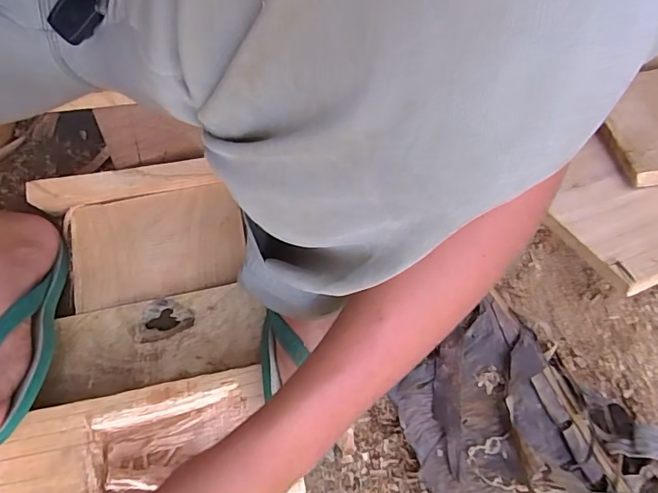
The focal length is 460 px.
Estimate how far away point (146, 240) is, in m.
0.534
